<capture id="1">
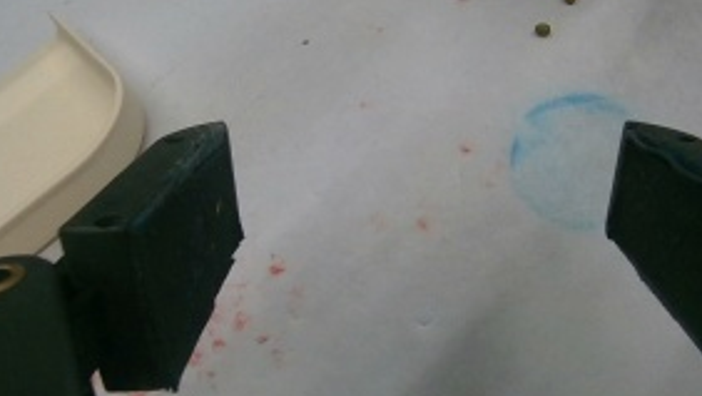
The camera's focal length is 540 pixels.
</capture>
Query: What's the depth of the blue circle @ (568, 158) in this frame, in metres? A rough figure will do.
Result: 0.16
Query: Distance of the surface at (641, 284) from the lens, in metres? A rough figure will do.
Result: 0.13
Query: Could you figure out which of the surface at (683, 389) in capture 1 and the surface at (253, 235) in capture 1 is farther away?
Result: surface at (253, 235) in capture 1
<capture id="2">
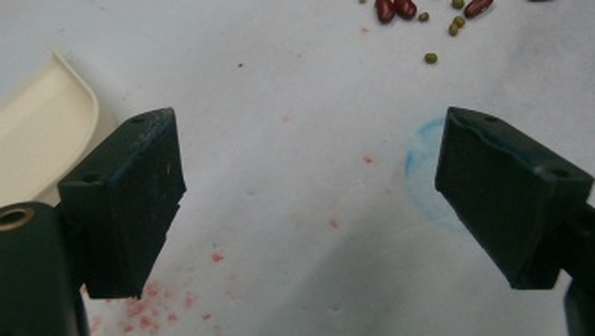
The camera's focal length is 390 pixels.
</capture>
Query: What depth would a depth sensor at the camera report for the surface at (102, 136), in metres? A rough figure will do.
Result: 0.17
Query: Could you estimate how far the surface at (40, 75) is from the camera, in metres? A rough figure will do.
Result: 0.22
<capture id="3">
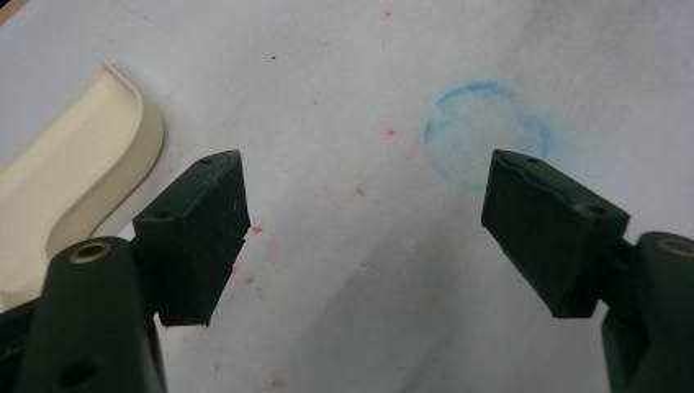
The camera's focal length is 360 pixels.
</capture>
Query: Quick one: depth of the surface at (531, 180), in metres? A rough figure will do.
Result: 0.08
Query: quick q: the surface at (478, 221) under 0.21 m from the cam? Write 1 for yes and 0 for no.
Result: 1
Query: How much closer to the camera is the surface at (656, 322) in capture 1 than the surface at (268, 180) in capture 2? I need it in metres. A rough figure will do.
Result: 0.03
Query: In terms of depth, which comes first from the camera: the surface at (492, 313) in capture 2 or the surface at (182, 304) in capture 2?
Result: surface at (492, 313) in capture 2
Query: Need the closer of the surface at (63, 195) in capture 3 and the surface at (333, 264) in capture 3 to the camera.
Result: surface at (333, 264) in capture 3
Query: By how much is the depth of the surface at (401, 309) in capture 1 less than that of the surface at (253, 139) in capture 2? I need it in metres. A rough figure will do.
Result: 0.02
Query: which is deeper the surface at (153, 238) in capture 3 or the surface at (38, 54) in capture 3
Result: surface at (38, 54) in capture 3
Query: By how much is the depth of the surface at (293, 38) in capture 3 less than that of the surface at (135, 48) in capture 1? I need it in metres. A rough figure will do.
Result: 0.05
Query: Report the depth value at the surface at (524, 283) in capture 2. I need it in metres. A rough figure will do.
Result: 0.08
